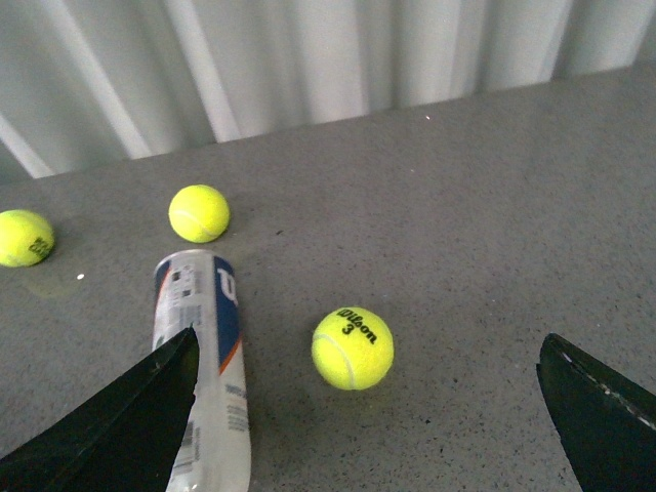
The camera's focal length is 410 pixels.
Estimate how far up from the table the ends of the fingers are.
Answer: About 9.5in.
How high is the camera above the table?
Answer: About 13.1in.
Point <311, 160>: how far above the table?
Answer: About 0.0in.
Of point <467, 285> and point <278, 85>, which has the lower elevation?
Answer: Point <467, 285>.
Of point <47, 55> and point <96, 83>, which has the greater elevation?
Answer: Point <47, 55>.
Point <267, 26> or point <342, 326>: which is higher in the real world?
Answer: Point <267, 26>.
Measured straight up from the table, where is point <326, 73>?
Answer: About 2.9in.
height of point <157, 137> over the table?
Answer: About 1.1in.
